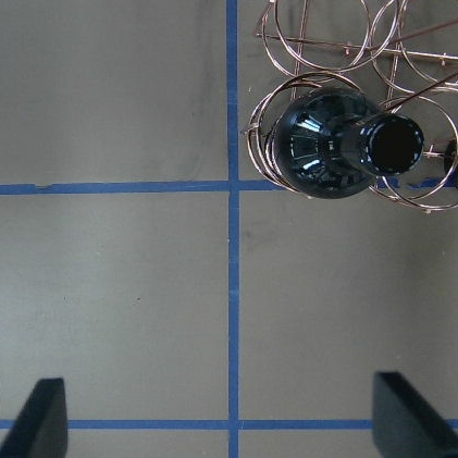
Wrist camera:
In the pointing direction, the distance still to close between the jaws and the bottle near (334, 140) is 0.126 m.
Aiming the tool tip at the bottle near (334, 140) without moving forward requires 0.073 m right and 0.077 m up.
